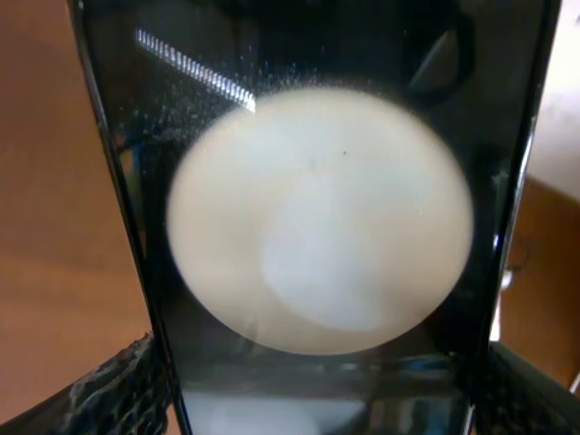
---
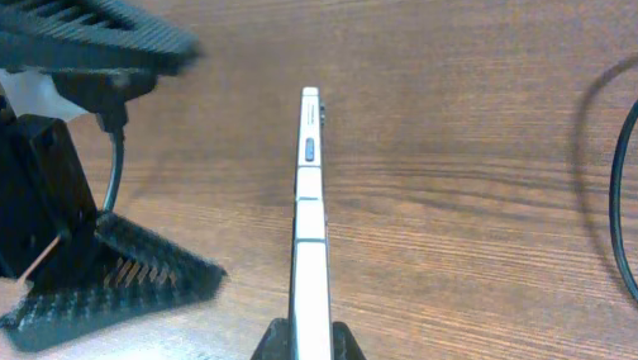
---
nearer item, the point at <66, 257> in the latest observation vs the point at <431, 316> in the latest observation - the point at <66, 257> in the latest observation
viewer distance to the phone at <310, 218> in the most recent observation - 9 cm
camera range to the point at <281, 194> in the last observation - 31 cm
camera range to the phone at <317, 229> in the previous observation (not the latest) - 8 cm
